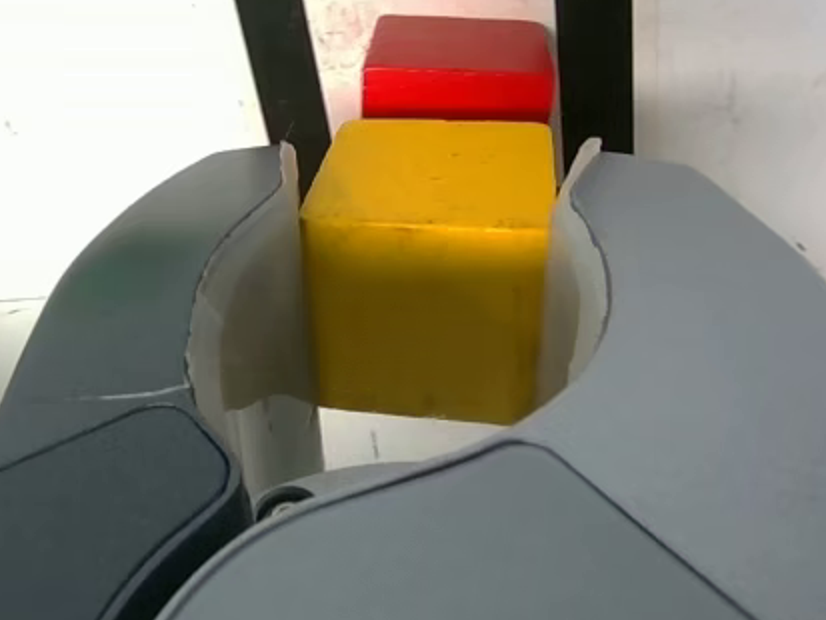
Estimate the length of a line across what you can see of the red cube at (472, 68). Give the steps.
True size ~ 4.0 cm
Edges: (365, 65), (555, 72)
Size in pixels = sqrt((555 - 365)**2 + (72 - 65)**2) = 190 px
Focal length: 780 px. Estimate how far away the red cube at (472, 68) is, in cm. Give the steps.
Distance = focal length * true size / size in pixels = 780 * 4.0 / 190 = 16.4 cm
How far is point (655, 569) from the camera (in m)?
0.055
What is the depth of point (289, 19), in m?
0.203
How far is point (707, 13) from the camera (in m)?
0.187
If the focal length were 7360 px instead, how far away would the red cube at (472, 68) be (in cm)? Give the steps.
Distance = focal length * true size / size in pixels = 7360 * 4.0 / 190 = 154.9 cm
